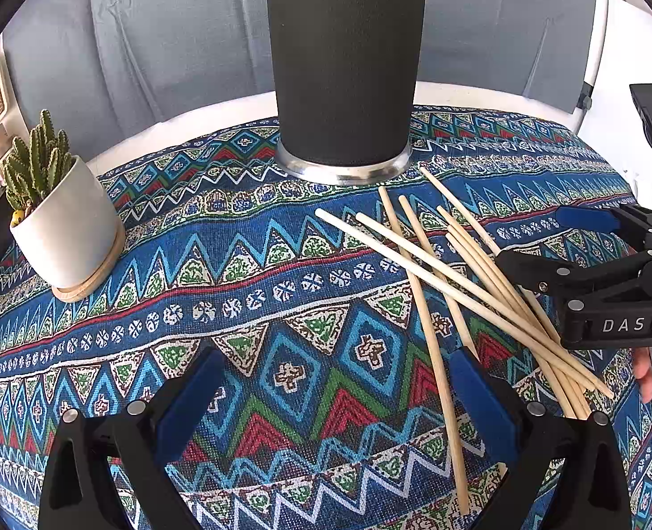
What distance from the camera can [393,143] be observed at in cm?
18.3

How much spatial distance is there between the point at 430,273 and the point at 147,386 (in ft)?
0.506

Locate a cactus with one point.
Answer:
(64, 214)

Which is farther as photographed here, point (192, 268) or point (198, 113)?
point (198, 113)

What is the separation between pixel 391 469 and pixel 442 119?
0.335 m

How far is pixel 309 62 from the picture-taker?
13.1 cm

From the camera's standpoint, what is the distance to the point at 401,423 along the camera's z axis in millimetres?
95

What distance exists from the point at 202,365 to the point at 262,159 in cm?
17.9

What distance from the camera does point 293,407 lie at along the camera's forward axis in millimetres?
101

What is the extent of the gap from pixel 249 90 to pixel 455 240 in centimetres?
33.9

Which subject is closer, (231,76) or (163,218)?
(163,218)

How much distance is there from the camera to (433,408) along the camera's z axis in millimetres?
98

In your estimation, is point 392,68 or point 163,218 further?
point 163,218

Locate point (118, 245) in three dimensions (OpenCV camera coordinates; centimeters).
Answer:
(-14.7, -1.5, 15.4)

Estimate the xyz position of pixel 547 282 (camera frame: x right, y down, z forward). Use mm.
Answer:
(105, 7, 99)

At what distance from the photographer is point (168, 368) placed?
0.110 m

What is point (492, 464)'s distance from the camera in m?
0.078

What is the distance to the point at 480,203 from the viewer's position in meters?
0.175

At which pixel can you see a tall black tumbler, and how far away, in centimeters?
[345,72], 13.2 centimeters

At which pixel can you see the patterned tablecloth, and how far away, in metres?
(247, 295), 0.135 metres
